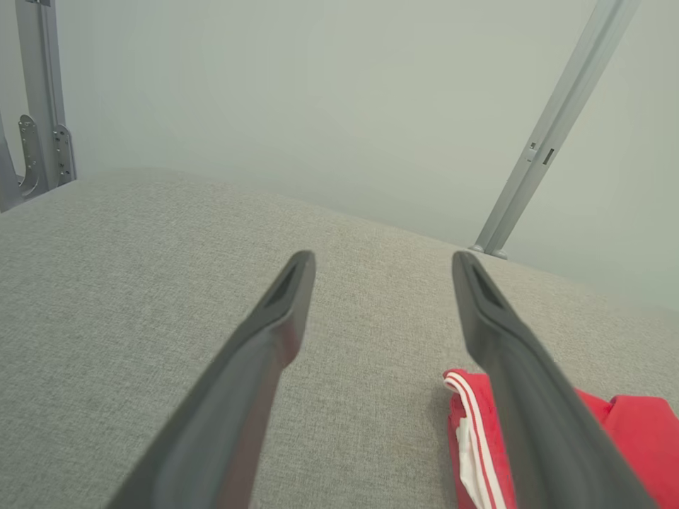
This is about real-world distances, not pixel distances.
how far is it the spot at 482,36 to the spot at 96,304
approx. 68.6 cm

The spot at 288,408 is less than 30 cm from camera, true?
yes

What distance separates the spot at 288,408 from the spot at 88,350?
approx. 13.3 cm

